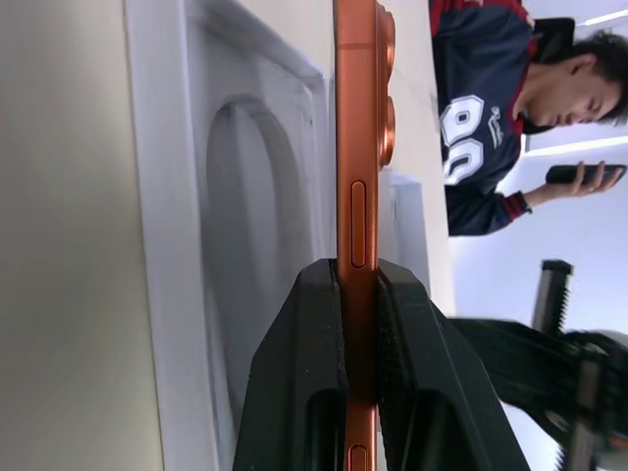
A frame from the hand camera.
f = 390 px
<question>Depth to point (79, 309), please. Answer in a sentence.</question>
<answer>That's 8.9 centimeters.</answer>
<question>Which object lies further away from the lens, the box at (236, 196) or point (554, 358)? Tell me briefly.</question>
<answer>point (554, 358)</answer>
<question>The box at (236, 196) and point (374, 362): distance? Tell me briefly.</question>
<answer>Best guess: 8.5 centimeters.</answer>
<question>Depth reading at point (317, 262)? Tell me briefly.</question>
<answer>About 9.3 centimeters from the camera.</answer>
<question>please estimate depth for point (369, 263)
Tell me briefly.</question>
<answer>8.1 centimeters or so.</answer>
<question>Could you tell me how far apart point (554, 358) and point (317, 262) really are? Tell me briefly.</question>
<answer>Looks like 13.4 centimeters.</answer>
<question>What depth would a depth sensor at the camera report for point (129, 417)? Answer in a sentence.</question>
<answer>It's about 9.8 centimeters away.</answer>
